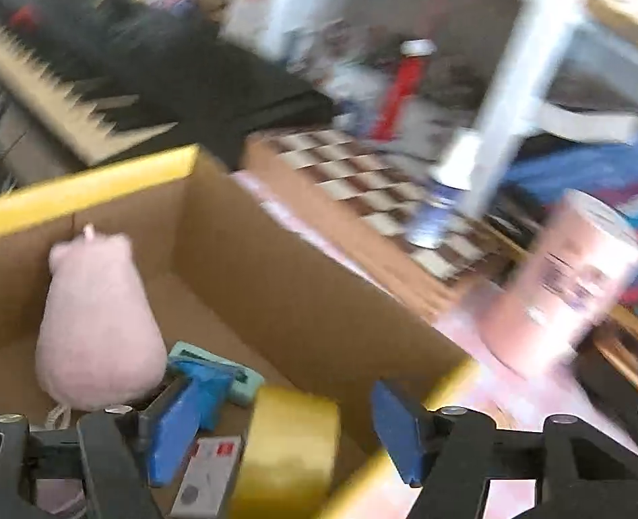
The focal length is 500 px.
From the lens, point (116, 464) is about 7.0 centimetres away.
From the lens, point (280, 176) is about 53.4 centimetres away.
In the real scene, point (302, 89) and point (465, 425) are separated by 63.2 centimetres, point to point.
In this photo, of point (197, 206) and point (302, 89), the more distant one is point (302, 89).
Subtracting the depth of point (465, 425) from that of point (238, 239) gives 24.8 centimetres.
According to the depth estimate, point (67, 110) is 54.7 centimetres from the camera.
